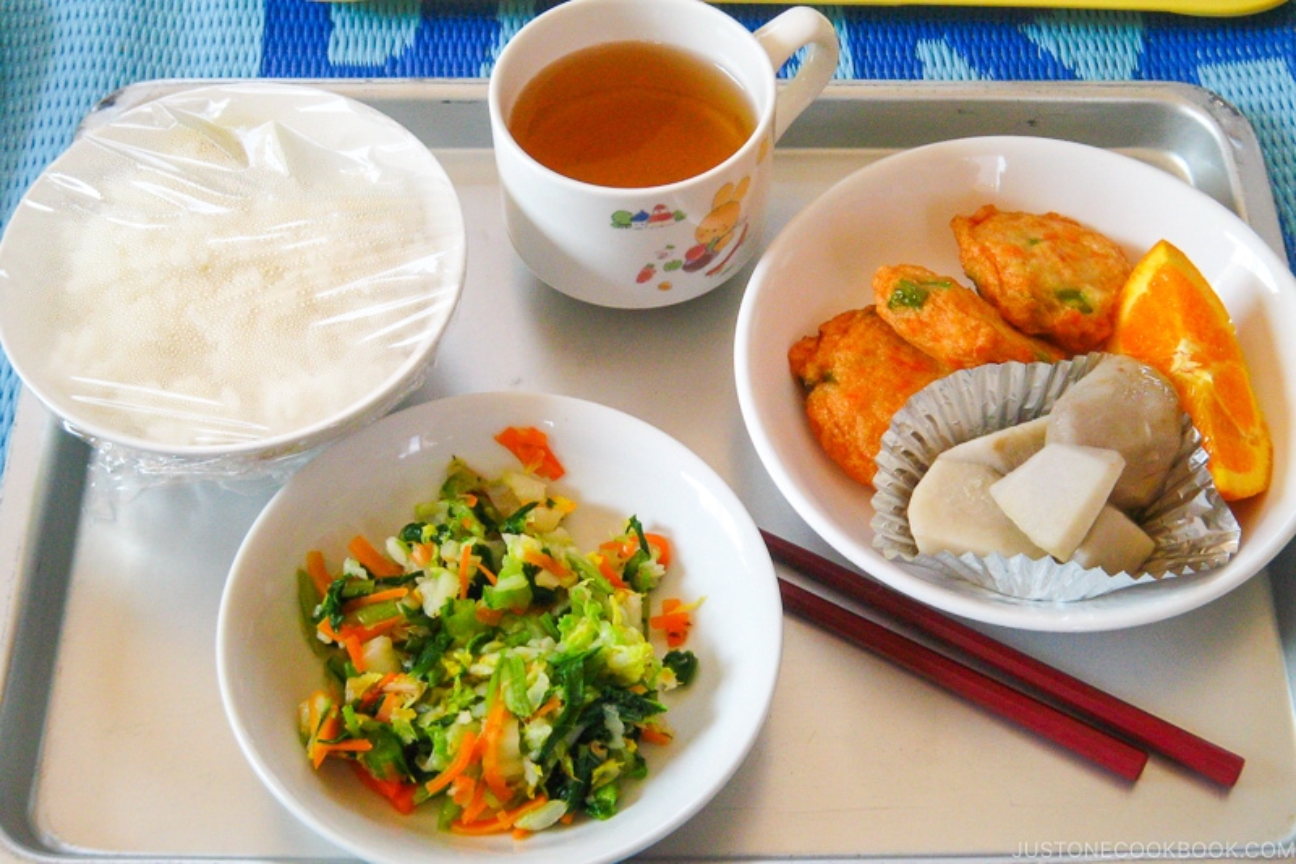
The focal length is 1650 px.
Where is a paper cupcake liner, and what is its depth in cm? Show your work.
Position in the image: (1014, 402)
Endpoints: (882, 441), (1238, 545)
Apparent size = √((1238 − 882)² + (545 − 441)²) = 371 px
Real size ≈ 10.0 cm
Depth = focal length × real size ÷ apparent size = 1650 × 10.0 ÷ 371 = 44.5 cm
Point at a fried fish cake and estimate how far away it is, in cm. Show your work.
Position in the image: (951, 320)
Endpoints: (873, 284), (1052, 362)
Apparent size = √((1052 − 873)² + (362 − 284)²) = 195 px
Real size ≈ 5.4 cm
Depth = focal length × real size ÷ apparent size = 1650 × 5.4 ÷ 195 = 45.7 cm
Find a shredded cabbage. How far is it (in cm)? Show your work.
Position in the image: (493, 660)
Endpoints: (302, 705), (690, 654)
Apparent size = √((690 − 302)² + (705 − 654)²) = 391 px
Real size ≈ 9.8 cm
Depth = focal length × real size ÷ apparent size = 1650 × 9.8 ÷ 391 = 41.4 cm
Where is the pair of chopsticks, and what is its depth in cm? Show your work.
Position in the image: (1040, 715)
Endpoints: (765, 543), (1235, 783)
Apparent size = √((1235 − 765)² + (783 − 543)²) = 528 px
Real size ≈ 13.9 cm
Depth = focal length × real size ÷ apparent size = 1650 × 13.9 ÷ 528 = 43.4 cm
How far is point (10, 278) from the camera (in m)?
0.432
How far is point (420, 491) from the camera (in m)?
0.449
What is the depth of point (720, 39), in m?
0.477
